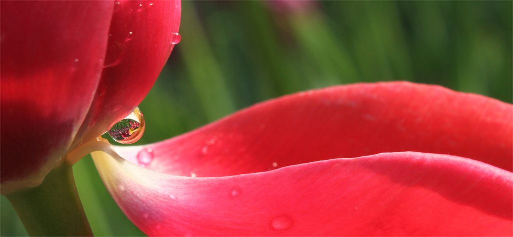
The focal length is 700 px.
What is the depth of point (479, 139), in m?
0.081
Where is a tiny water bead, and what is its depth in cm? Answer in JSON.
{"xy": [129, 128], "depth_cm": 8.3}
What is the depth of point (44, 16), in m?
0.061
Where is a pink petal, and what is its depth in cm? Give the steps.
Pixel: (340, 131)
Endpoints: (122, 150), (510, 115)
Apparent size = sqrt((510 - 122)**2 + (150 - 115)**2) = 390 px
True size ~ 4.9 cm
Depth = focal length * true size / apparent size = 700 * 4.9 / 390 = 8.8 cm
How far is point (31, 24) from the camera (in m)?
0.061
